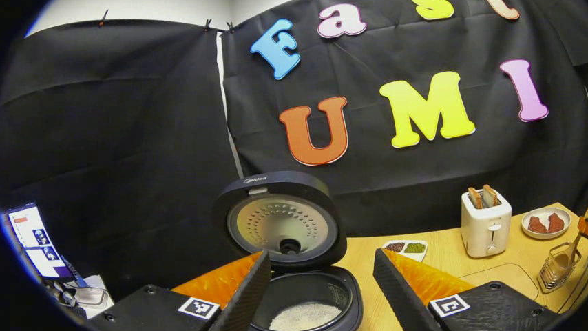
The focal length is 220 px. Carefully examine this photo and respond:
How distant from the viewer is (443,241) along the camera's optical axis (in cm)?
50.2

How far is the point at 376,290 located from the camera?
1.327 ft

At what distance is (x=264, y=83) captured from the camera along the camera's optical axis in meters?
0.97

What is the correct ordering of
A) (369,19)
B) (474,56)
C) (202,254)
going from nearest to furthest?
(474,56) → (369,19) → (202,254)

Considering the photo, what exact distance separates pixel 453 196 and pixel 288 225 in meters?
0.61

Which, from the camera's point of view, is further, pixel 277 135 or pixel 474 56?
pixel 277 135

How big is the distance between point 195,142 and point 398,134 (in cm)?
85.4

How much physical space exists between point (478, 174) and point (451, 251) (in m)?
0.33

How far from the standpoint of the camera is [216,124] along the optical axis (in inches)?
40.28

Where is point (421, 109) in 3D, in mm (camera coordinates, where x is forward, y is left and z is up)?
(656, -442, 224)

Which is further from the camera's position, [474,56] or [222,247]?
[222,247]

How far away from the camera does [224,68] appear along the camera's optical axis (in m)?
1.07

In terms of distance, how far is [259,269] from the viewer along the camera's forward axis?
12.5 cm

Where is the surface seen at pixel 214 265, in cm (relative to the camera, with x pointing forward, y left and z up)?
(89.5, 39.1, -53.3)

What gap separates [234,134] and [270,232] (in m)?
0.80

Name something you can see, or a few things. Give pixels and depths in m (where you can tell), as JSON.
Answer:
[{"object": "holder", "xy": [554, 264]}, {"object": "spoon", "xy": [576, 239]}, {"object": "cooker", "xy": [301, 315], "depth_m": 0.336}]

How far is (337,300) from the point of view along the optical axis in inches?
13.18

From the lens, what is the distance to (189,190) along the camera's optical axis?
0.89 m
